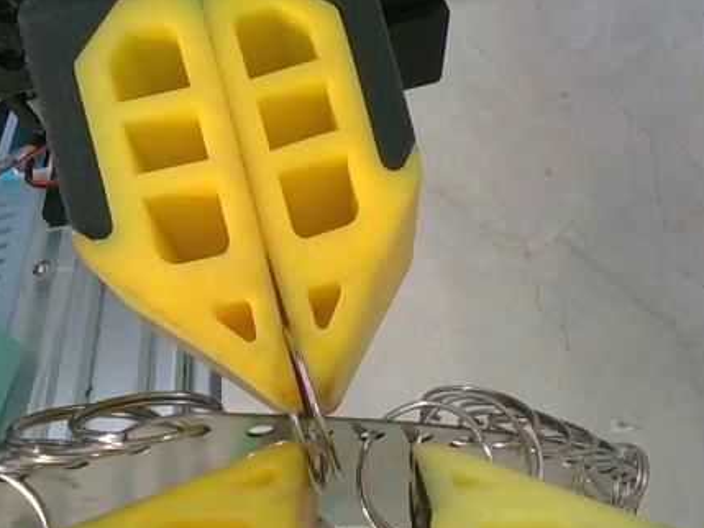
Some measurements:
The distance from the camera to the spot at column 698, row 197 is 0.313 m.
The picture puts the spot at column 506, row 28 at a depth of 0.406 m.
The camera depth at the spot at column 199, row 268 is 0.088 m.
